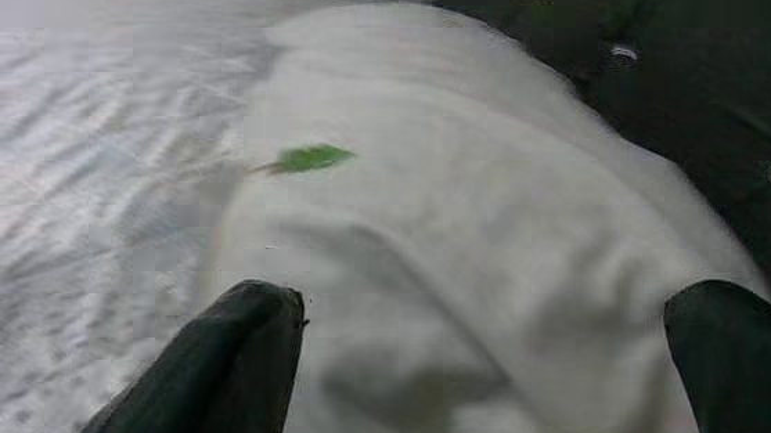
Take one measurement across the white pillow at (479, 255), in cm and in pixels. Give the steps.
True size ≈ 30.3 cm
Endpoints: (207, 281), (727, 232)
Apparent size = √((727 − 207)² + (281 − 232)²) = 522 px
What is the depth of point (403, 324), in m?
0.27
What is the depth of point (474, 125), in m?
0.34
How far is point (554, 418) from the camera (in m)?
0.28
